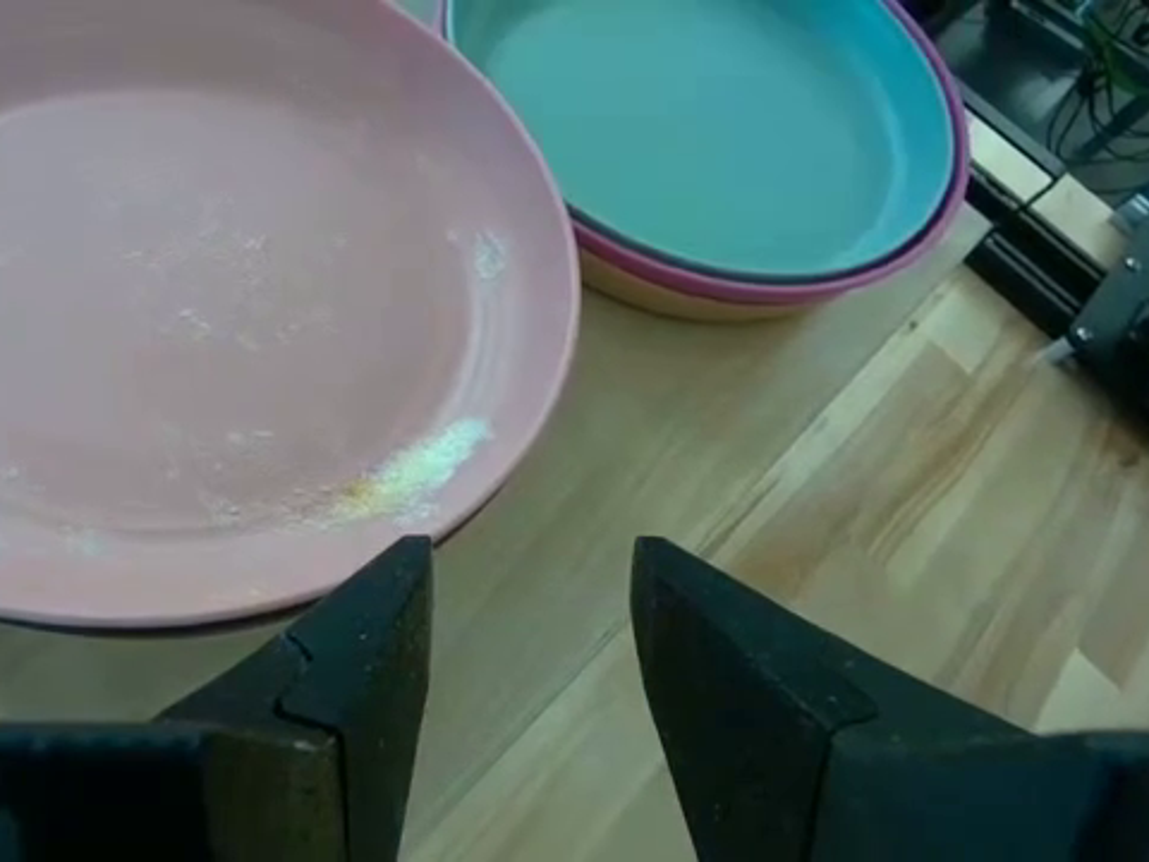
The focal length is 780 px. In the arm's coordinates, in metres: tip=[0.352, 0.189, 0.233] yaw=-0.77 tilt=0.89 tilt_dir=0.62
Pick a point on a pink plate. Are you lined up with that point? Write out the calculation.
Pink plate: at (140, 264)
Where the gripper would land if lowered vertically: (450, 680)
Gap right in the image ≈ -0.082 m
Gap up in the image ≈ 0.095 m
Image right, in the arm's axes = (cos(yaw), sin(yaw)) = (cos(-0.77), sin(-0.77)) = (0.718, -0.696)
Image up, in the arm's axes = (-sin(yaw), cos(yaw)) = (0.696, 0.718)
Move = gap right · image right + gap up · image up = -0.082 · (0.718, -0.696) + 0.095 · (0.696, 0.718) = (0.007, 0.125) m
Target = tip + move = (0.352, 0.189) + (0.007, 0.125) = (0.359, 0.314) m
Length of the move = √(0.007² + 0.125²) = 0.125 m
Lined up (within 0.02 m)? 0.125 ≥ 0.02, so no
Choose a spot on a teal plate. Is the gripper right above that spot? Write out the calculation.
Teal plate: at (736, 118)
Where the gripper would land if lowered vertically: (450, 680)
Gap right in the image ≈ 0.112 m
Gap up in the image ≈ 0.223 m
Image right, in the arm's axes = (cos(yaw), sin(yaw)) = (cos(-0.77), sin(-0.77)) = (0.718, -0.696)
Image up, in the arm's axes = (-sin(yaw), cos(yaw)) = (0.696, 0.718)
Move = gap right · image right + gap up · image up = 0.112 · (0.718, -0.696) + 0.223 · (0.696, 0.718) = (0.236, 0.082) m
Target = tip + move = (0.352, 0.189) + (0.236, 0.082) = (0.588, 0.271) m
Length of the move = √(0.236² + 0.082²) = 0.250 m
Lined up (within 0.02 m)? 0.250 ≥ 0.02, so no
